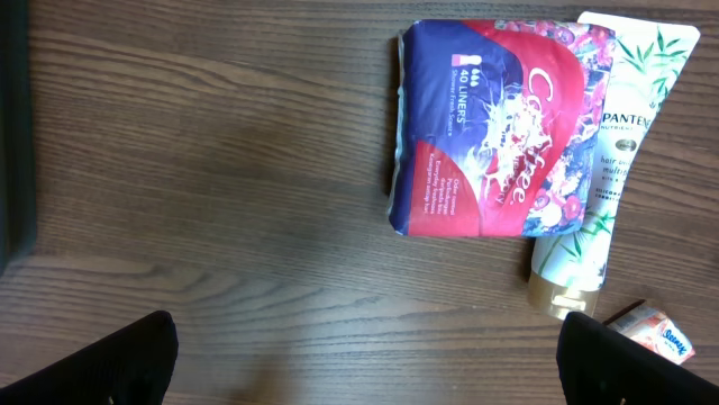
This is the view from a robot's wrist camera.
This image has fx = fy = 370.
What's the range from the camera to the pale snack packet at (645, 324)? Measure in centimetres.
30.1
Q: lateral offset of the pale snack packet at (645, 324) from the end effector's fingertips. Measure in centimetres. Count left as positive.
-23.8
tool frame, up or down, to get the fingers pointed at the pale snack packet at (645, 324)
down
